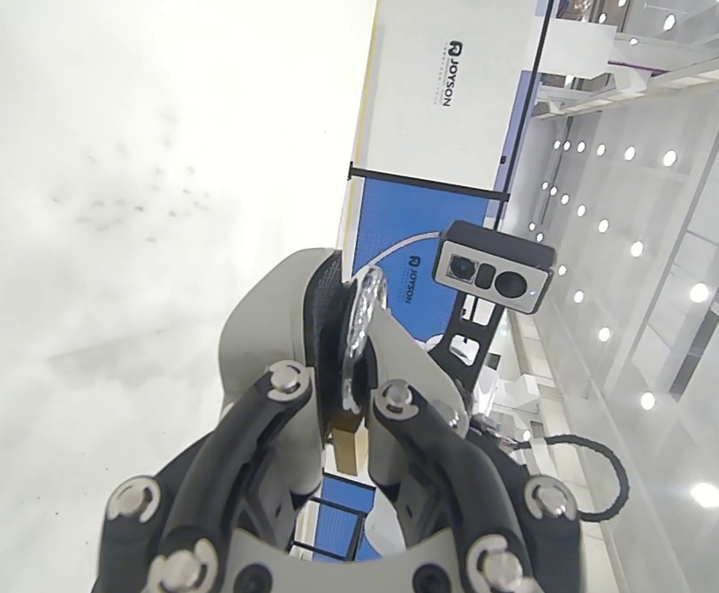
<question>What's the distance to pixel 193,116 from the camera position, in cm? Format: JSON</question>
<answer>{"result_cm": 24.8}</answer>
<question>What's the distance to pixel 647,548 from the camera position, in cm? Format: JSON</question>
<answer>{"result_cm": 739.3}</answer>
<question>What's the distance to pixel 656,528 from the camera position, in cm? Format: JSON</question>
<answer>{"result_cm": 729.7}</answer>
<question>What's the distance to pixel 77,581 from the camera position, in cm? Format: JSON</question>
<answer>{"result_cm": 26.6}</answer>
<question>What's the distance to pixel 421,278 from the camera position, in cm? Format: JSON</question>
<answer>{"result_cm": 299.9}</answer>
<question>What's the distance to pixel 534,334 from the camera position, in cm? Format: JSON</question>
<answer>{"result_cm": 1043.1}</answer>
